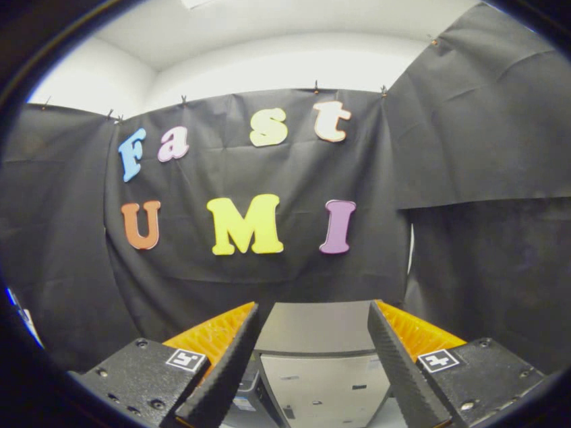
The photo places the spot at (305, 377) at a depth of 40 centimetres.
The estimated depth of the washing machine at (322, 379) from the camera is 40 centimetres.
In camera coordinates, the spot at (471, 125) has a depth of 40 centimetres.
